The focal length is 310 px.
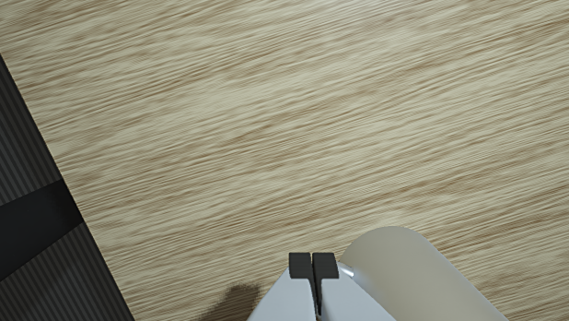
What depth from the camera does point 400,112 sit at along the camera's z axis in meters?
0.202

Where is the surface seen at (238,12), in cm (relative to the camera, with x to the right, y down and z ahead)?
(-2.7, -8.9, 18.4)

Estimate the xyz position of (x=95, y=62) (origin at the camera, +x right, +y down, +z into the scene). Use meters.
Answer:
(-0.116, -0.060, 0.187)

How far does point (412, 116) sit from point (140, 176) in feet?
0.612

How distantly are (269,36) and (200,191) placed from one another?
0.363 feet

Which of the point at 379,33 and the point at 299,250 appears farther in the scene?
the point at 299,250

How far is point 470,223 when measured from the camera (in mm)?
224

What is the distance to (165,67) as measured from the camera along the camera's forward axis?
190mm

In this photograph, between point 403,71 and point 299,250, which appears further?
point 299,250

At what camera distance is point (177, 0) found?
181 mm

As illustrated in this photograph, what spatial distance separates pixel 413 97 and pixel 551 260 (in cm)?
17.2

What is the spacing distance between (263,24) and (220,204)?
120mm

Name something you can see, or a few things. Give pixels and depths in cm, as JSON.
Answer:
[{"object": "mug", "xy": [414, 280], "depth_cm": 16.2}]

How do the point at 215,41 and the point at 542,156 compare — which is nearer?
the point at 215,41

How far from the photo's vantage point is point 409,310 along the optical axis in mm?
147

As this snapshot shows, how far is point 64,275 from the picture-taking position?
3.775 feet

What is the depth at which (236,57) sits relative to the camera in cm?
19.0

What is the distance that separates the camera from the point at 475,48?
194 millimetres
